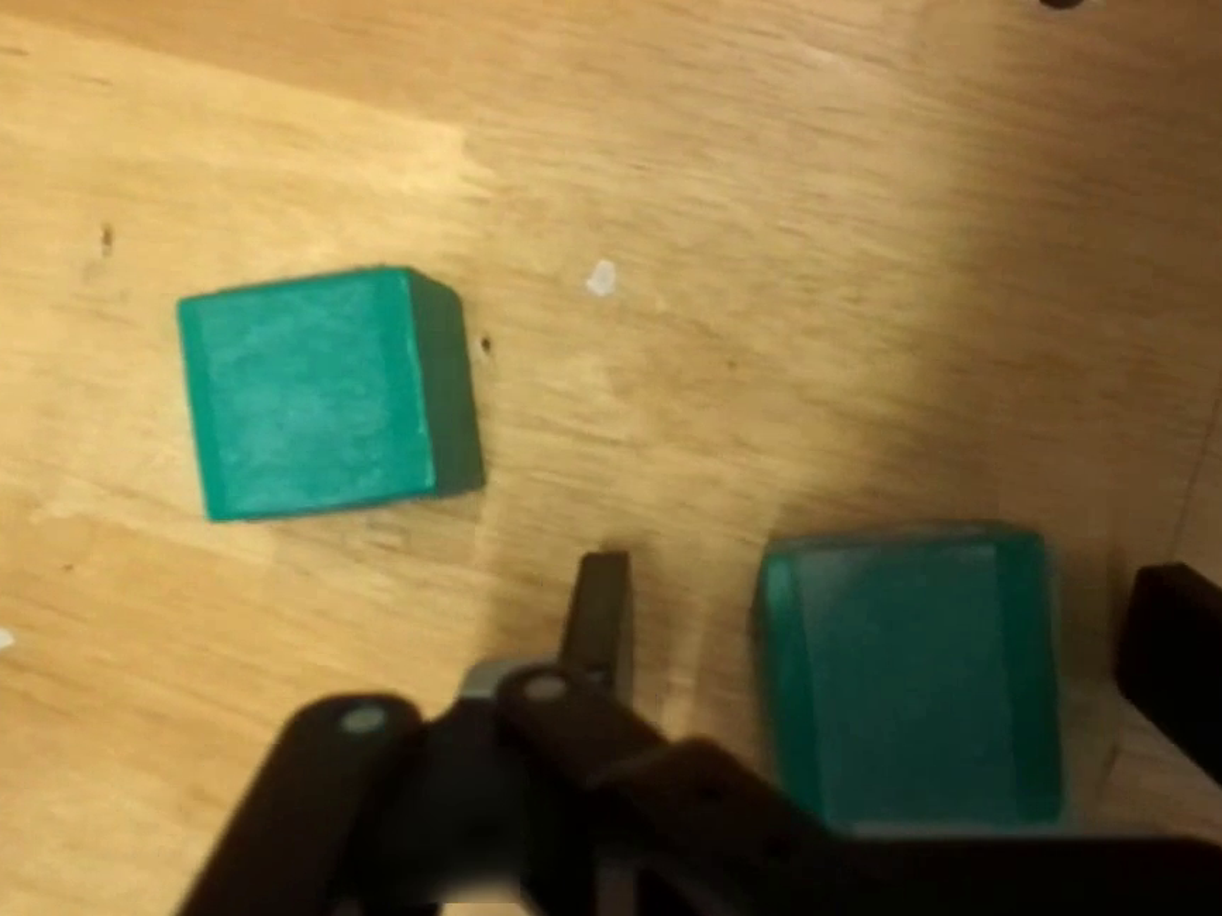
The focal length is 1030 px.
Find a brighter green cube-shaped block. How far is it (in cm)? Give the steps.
Position in the image: (313, 396)
Endpoints: (189, 413), (470, 374)
Apparent size = sqrt((470 - 189)**2 + (413 - 374)**2) = 284 px
Physical size ~ 3.9 cm
Depth = focal length * physical size / apparent size = 1030 * 3.9 / 284 = 14.1 cm
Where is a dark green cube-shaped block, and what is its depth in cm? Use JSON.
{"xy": [914, 675], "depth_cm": 13.5}
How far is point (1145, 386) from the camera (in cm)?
15.8
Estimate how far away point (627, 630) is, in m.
0.151
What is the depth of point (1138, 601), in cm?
15.7
